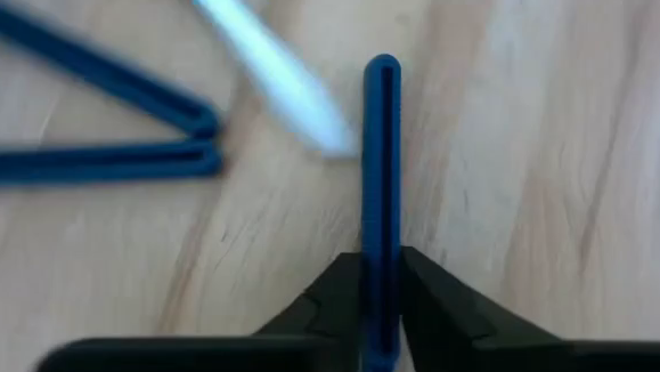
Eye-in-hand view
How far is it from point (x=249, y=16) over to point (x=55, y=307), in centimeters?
They're about 9.3 cm apart.

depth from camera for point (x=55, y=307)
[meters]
0.100 m or so.

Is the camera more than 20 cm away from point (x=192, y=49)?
no

